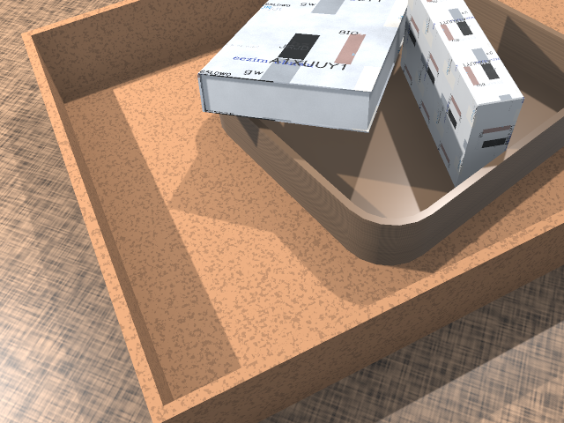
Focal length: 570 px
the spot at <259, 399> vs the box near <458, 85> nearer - The spot at <259, 399>.
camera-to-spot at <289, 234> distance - 45.8 centimeters.
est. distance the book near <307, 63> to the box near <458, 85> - 11.6 centimeters.
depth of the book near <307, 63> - 44.5 centimeters.
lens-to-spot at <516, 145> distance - 42.8 centimeters.
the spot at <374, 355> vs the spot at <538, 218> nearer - The spot at <374, 355>.
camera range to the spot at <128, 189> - 50.0 centimeters.
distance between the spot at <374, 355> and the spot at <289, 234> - 12.3 centimeters.
